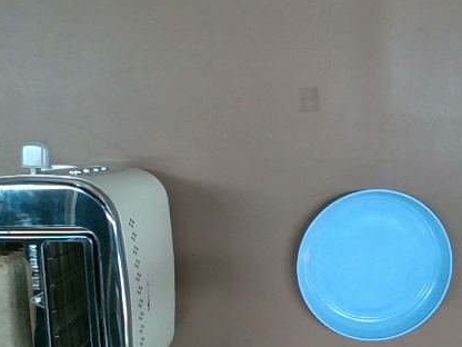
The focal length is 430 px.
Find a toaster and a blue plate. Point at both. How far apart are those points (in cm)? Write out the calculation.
Toaster: pixel (91, 227), depth ≈ 36.7 cm
Blue plate: pixel (374, 258), depth ≈ 56.0 cm
Offset across the image ≈ 28.3 cm
Depth offset = 56.0 − 36.7 = 19.3 cm
Distance = √(offset across the image² + depth offset²) = √(28.3² + 19.3²) = 34.3 cm
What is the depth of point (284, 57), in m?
0.53
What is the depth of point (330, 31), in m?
0.52
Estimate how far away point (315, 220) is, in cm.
53.4
